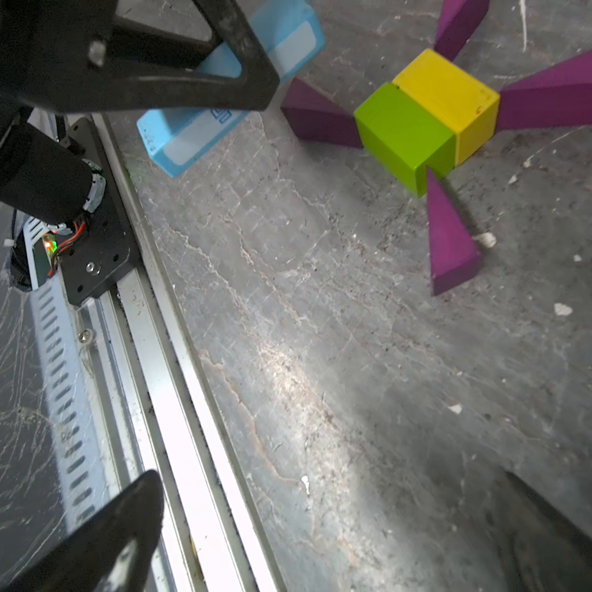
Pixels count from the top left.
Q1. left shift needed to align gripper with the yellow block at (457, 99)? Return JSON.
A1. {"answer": false}

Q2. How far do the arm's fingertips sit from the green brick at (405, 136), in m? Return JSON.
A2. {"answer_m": 0.172}

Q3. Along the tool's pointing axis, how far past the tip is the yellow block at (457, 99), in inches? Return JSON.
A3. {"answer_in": 6.0}

